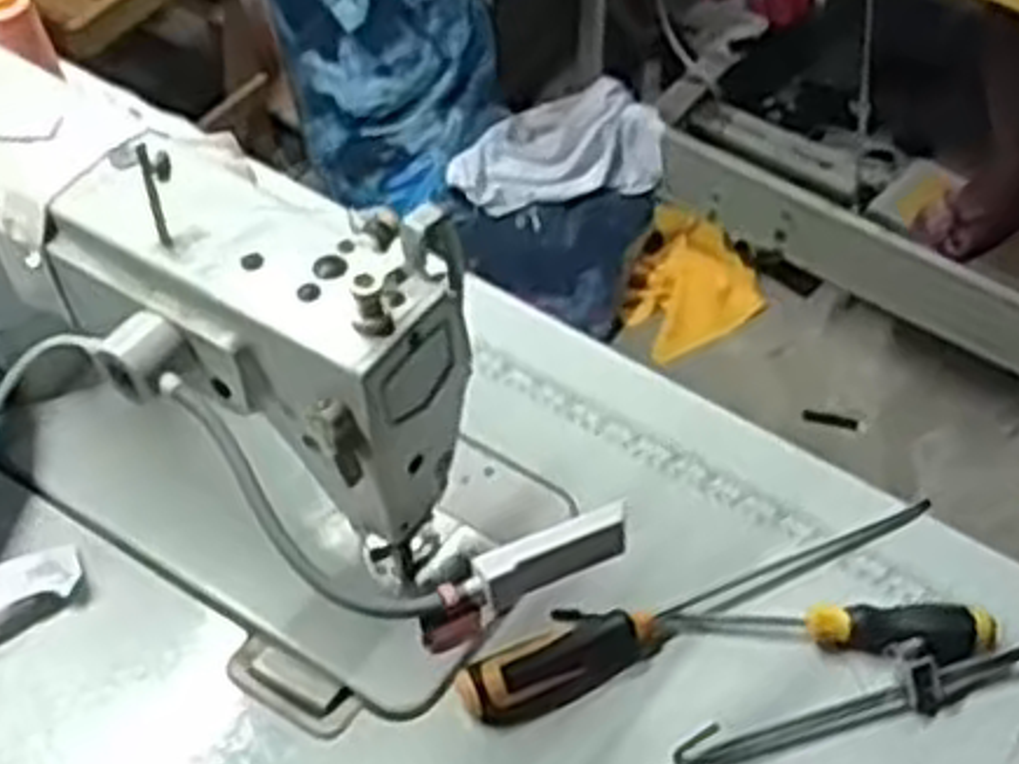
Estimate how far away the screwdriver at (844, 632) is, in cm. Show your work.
Opposite edges: (662, 634), (997, 634)
Real size across the line of sight ≈ 18.9 cm
Size in pixels = 997 - 662 = 335 px
Focal length ≈ 1360 px
Depth = focal length * real size / size in pixels = 1360 * 18.9 / 335 = 76.7 cm
